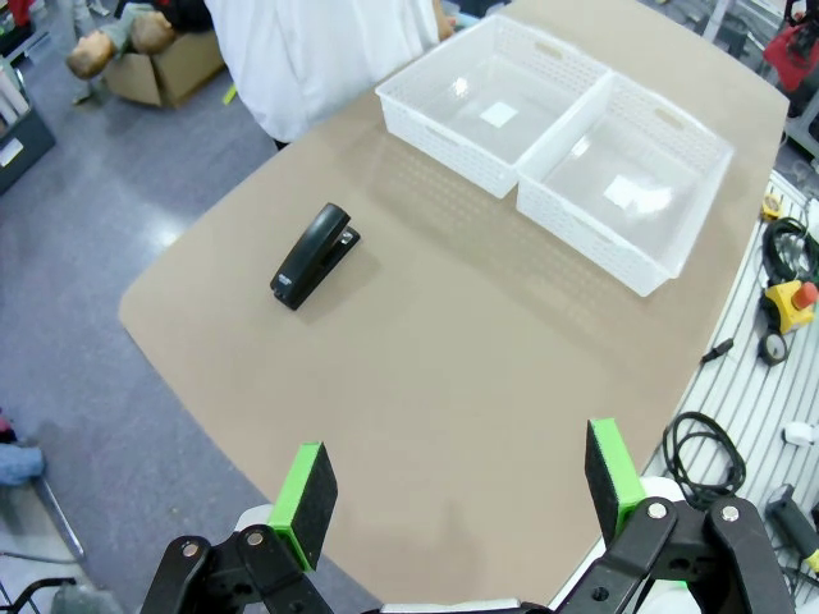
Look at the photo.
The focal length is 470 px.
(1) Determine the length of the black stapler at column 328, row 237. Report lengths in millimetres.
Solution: 116 millimetres
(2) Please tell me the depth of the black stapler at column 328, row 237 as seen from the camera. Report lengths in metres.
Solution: 0.485 metres
